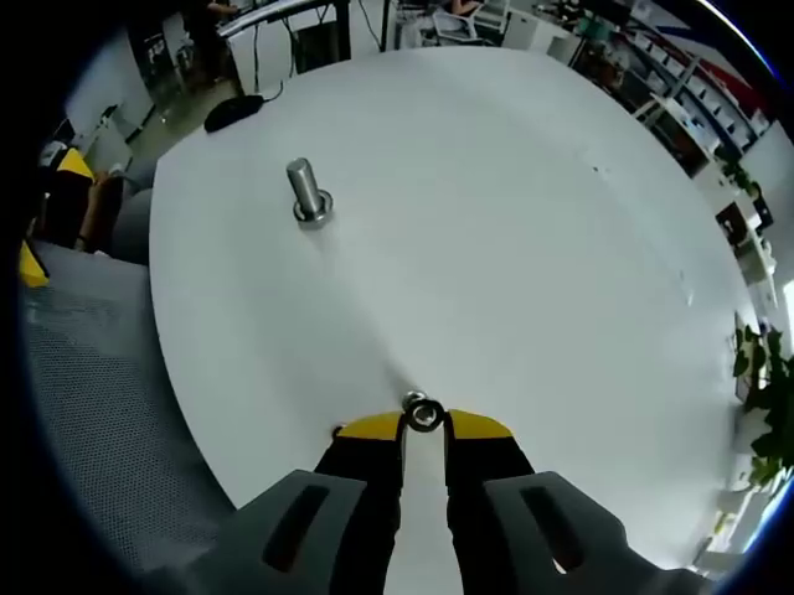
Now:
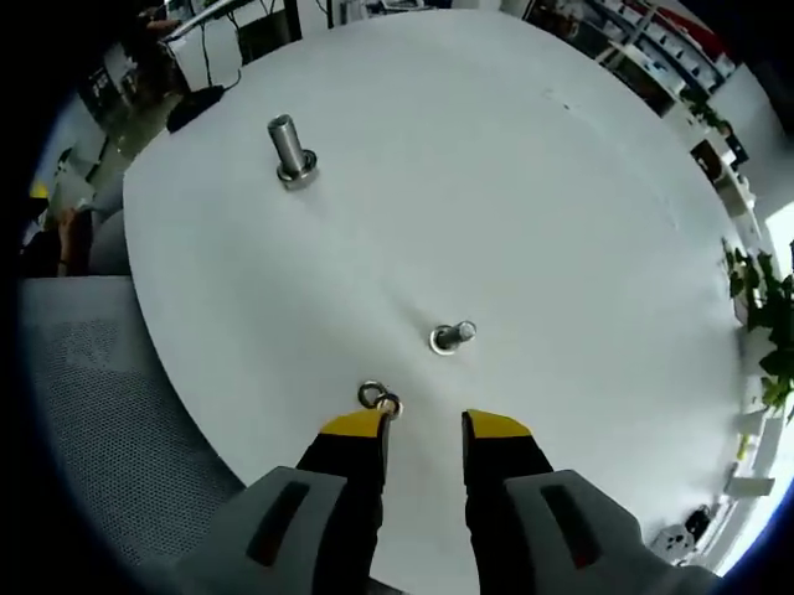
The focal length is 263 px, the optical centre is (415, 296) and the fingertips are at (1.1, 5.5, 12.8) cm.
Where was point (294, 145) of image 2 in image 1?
[311, 187]
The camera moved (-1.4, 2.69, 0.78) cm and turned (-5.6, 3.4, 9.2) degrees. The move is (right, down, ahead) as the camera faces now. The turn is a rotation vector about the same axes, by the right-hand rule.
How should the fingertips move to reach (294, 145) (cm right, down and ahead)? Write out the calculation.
Match in image 1: (311, 187)
Lens distortion: too large to triangulate
Depth ≈ 15.5 cm
Right of the camera ≈ -8.9 cm
Down from the camera ≈ -11.1 cm
Offset = (right, down, depth) - fingertips = (-8.9, -11.1, 15.5) - (1.1, 5.5, 12.8) = (-10.0, -16.6, 2.7) cm
If I closed now, would that point be between the fingertips? no
